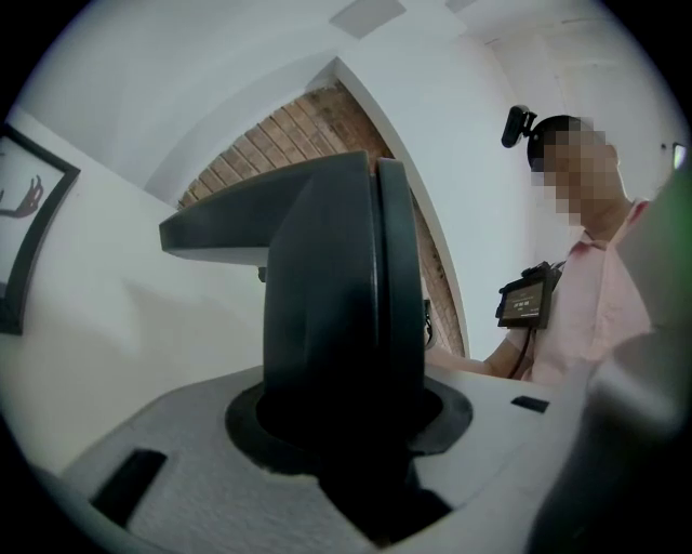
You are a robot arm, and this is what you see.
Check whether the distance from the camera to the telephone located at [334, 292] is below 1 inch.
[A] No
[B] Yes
A
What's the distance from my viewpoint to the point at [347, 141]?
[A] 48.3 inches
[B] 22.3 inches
B
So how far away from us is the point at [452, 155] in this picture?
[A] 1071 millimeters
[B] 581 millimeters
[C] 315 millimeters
B
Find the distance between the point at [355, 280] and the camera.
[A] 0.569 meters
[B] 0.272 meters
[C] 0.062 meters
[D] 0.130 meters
C
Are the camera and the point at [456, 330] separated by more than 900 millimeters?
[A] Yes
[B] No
A
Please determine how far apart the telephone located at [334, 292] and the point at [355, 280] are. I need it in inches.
0.4 inches
